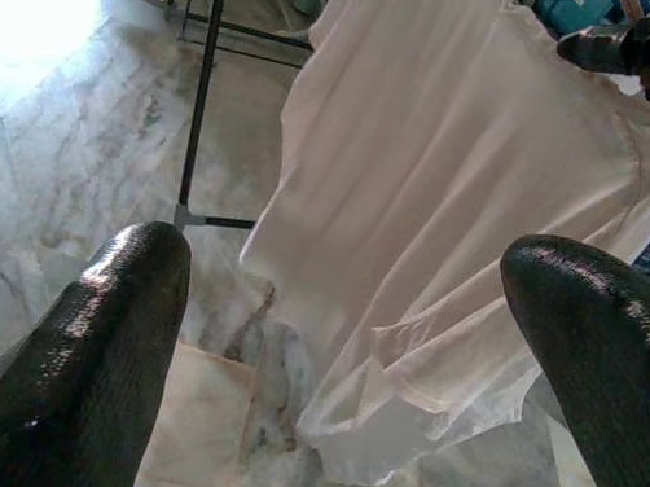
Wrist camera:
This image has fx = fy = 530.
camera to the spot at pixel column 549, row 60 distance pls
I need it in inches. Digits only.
14.7
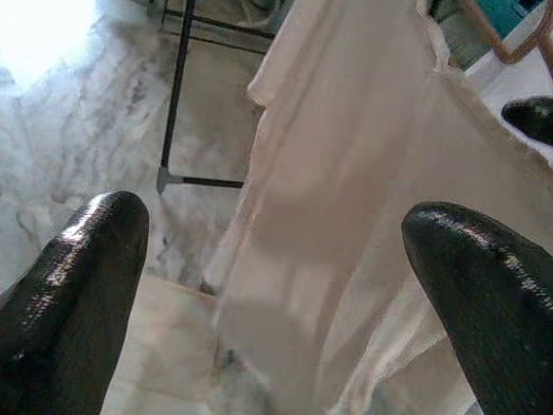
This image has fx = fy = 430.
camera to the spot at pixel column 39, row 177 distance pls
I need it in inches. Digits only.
34.5
